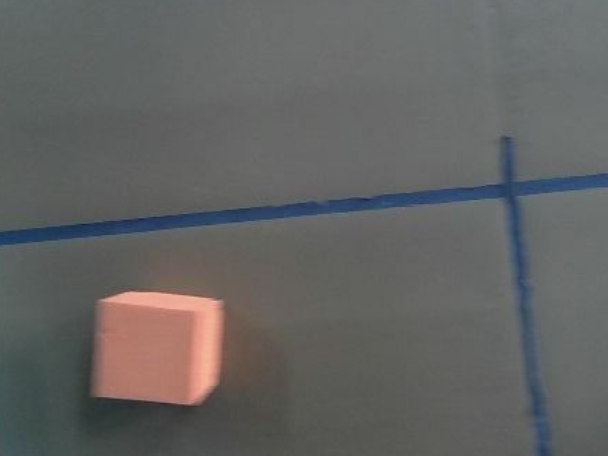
1. In this picture, how far from the camera is the point at column 292, row 109? I need it in m.
0.46 m
2. What's the spatial distance between the point at column 292, row 109 and the point at column 21, row 431? I need it in m.
0.30 m
3. I'd like the distance from the camera to the point at column 359, row 323. I need it in m.
0.46 m
4. Say the depth of the point at column 555, row 294. I need it in m.
0.45 m
5. Distance of the point at column 21, row 431 from the lens? I need it in m.
0.48 m
6. Estimate how far from the lens the point at column 290, row 414 is. I need it in m.
0.47 m
7. Range to the point at column 305, row 39? I need it in m.
0.46 m
8. Taking 0.25 m as the threshold, is the point at column 214, row 397 beyond it from the camera?
yep
